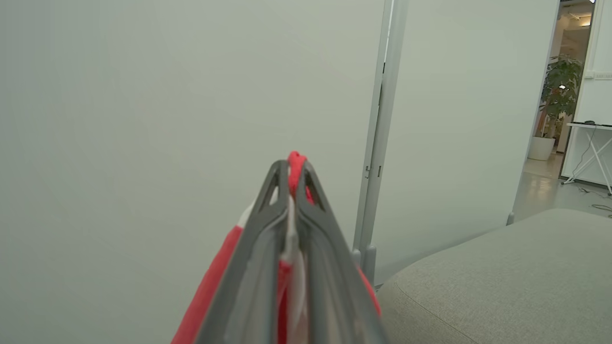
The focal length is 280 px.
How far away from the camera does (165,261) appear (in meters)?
0.57

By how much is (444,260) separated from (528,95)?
1.00 meters

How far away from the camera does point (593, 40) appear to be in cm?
295.5

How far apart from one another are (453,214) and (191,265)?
3.186ft

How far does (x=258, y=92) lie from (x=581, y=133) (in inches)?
164.50

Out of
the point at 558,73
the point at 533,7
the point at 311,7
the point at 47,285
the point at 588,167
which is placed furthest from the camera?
the point at 558,73

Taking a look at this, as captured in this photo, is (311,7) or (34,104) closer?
(34,104)

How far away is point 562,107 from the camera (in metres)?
4.28

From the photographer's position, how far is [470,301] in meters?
0.52

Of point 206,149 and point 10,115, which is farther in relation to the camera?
point 206,149

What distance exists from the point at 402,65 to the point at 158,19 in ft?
2.08

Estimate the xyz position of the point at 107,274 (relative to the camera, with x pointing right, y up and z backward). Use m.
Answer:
(-0.377, -0.196, -0.509)

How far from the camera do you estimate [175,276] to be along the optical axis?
0.59 m

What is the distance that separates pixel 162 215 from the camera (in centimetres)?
53.9

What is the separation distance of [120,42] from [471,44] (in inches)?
39.88

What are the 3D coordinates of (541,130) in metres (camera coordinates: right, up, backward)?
(3.815, 0.679, -4.707)

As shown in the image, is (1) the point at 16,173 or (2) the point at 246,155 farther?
(2) the point at 246,155

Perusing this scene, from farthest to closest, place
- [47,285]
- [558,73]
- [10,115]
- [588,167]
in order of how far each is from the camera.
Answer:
[558,73], [588,167], [47,285], [10,115]

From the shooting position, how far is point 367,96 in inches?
30.12

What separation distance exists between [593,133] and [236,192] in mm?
4167

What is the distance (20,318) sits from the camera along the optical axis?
1.456 ft

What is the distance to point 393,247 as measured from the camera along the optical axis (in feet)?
3.24

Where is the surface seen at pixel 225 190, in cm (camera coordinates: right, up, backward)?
(-17.4, -4.0, -60.1)
